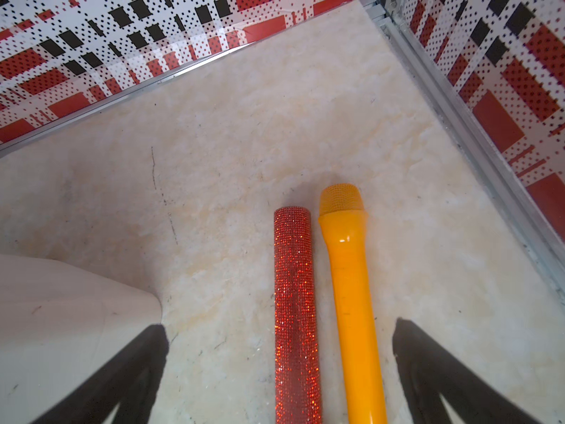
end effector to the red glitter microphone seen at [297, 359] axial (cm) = 6.8
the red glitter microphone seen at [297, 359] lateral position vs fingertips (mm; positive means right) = +16
